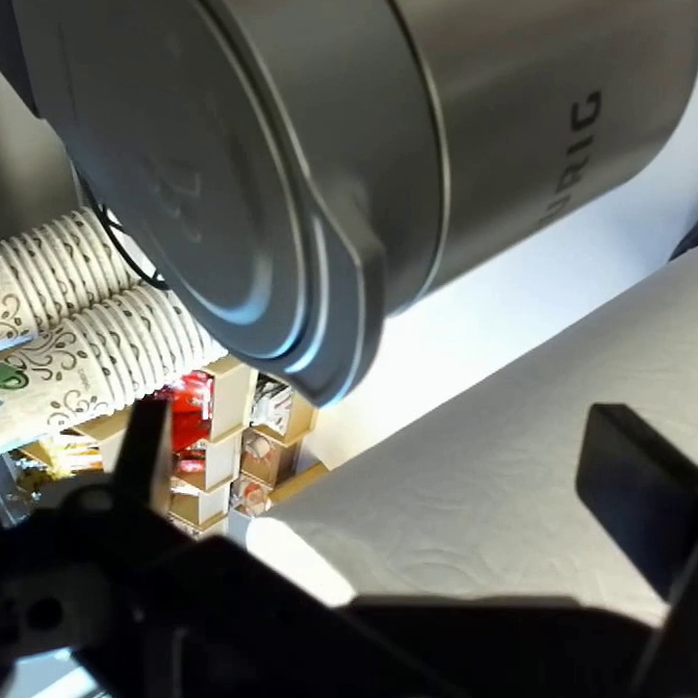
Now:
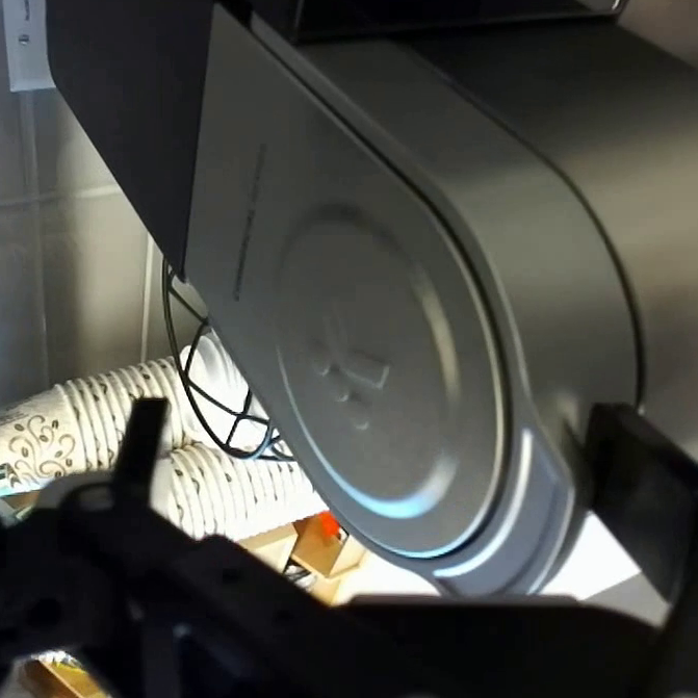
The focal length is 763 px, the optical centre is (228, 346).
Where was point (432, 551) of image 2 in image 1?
[277, 350]
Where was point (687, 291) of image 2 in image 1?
[484, 37]
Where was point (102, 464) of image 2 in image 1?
[52, 318]
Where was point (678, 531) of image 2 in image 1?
on the gripper
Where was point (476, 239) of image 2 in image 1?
[233, 16]
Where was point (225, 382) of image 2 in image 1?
hidden
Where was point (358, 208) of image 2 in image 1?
[134, 2]
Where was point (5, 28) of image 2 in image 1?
out of view
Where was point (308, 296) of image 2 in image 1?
[126, 111]
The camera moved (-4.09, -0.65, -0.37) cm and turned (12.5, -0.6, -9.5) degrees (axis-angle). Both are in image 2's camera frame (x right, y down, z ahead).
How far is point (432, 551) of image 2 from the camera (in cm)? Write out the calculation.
Same point in image 1: (277, 350)
Lens distortion: small
Corrected for the turn = (277, 350) rotated by (-12.5, 0.6, 9.5) degrees = (271, 528)
Disparity in x = 271 − 432 = -161 px
Pixels from centre = 271 − 228 = 43 px
Depth = (focal length × move right − pixels from centre × move ahead) / disparity = (763 × (-4.09) − 43 × (-0.37)) / (-161) = (-3120.67 − (-15.91)) / (-161) = -3104.76 / (-161) = 19.3 cm
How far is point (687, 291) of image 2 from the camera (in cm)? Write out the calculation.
Same point in image 1: (484, 37)
Lens distortion: small
Corrected for the turn = (484, 37) rotated by (-12.5, 0.6, 9.5) degrees = (510, 260)
Disparity in x = 510 − 687 = -177 px
Pixels from centre = 510 − 228 = 282 px
Depth = (focal length × move right − pixels from centre × move ahead) / disparity = (763 × (-4.09) − 282 × (-0.37)) / (-177) = (-3120.67 − (-104.34)) / (-177) = -3016.33 / (-177) = 17.0 cm
